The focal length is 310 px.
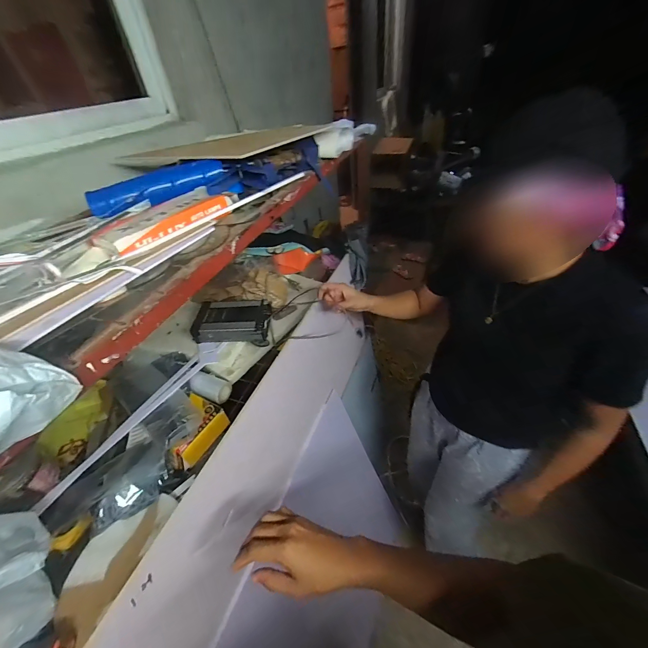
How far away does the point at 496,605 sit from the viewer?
0.38 metres

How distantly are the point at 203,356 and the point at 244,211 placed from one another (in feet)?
1.22

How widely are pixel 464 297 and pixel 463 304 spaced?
0.02m

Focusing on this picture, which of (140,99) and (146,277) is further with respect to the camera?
(140,99)

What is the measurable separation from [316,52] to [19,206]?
152.2 cm

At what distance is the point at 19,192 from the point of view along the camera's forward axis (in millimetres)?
583

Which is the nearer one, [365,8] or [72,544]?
[72,544]

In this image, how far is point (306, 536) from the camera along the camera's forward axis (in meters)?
0.41

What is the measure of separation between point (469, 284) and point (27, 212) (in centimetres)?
91.9

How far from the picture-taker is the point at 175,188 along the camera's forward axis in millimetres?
537

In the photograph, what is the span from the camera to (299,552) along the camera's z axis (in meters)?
0.39

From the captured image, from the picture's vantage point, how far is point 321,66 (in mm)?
1537

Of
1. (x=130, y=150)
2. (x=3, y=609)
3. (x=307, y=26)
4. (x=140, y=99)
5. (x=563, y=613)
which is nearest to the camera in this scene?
(x=563, y=613)

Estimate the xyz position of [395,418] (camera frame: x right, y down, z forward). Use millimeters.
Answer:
(367, 485, 1585)

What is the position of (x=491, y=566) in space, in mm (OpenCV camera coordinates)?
(212, 306, 391)

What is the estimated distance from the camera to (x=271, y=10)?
1.08 m

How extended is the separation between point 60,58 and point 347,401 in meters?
1.44

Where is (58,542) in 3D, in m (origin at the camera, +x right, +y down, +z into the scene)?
(-0.431, 0.355, 0.504)

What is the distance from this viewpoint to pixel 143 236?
0.42 m

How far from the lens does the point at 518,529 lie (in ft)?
4.26

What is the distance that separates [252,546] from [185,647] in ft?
1.03

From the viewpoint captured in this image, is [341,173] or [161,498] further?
[341,173]

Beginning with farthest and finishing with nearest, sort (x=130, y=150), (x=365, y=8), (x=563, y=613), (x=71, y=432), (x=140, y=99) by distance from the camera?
1. (x=365, y=8)
2. (x=140, y=99)
3. (x=130, y=150)
4. (x=71, y=432)
5. (x=563, y=613)
